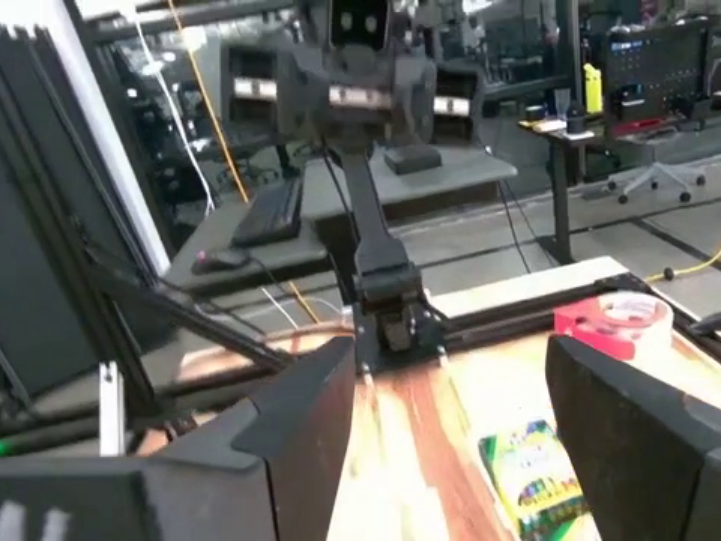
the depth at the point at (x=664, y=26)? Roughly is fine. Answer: 75 in.
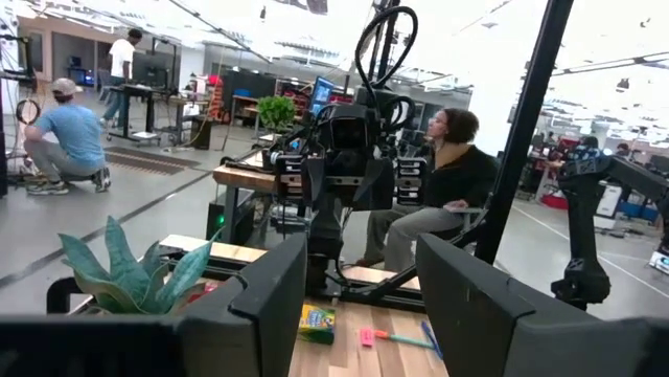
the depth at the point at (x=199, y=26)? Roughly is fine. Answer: 199 in.
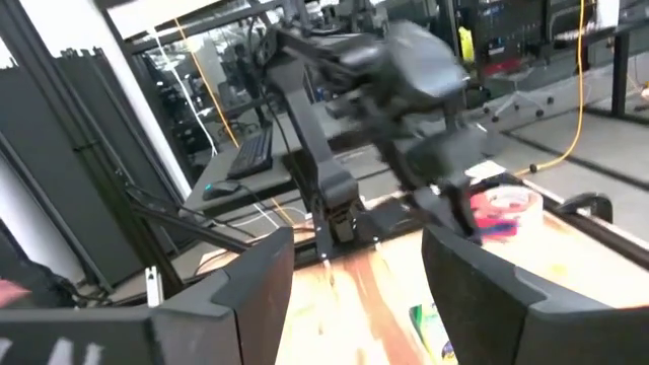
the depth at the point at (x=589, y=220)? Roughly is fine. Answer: 21 in.
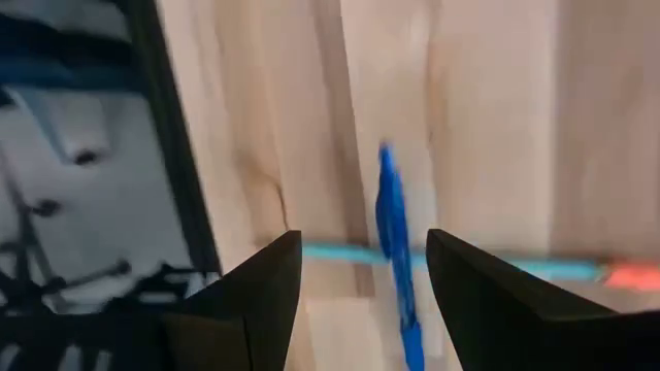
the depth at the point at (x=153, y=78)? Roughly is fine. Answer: 7 in.
